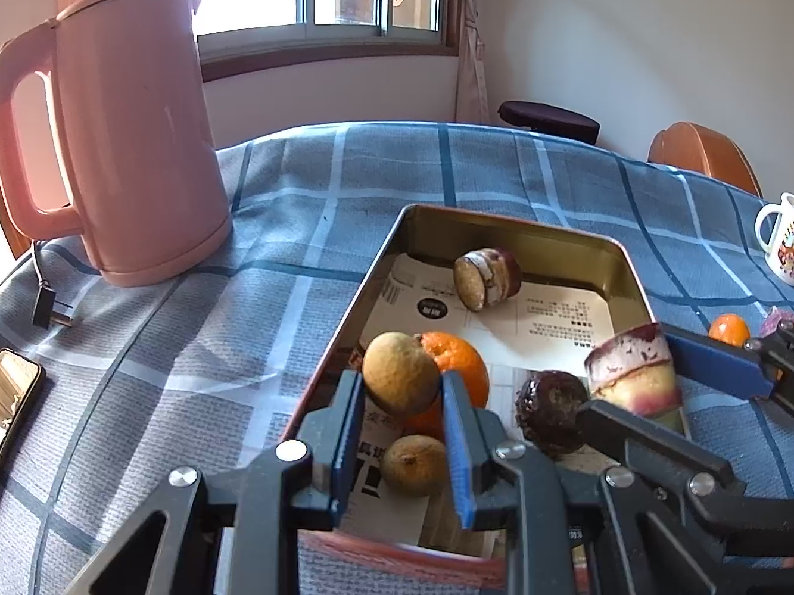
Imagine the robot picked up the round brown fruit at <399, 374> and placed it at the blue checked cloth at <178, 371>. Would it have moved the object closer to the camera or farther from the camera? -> Farther.
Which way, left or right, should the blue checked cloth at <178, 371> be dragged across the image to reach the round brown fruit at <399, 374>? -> Right.
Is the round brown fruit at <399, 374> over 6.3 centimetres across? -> No.
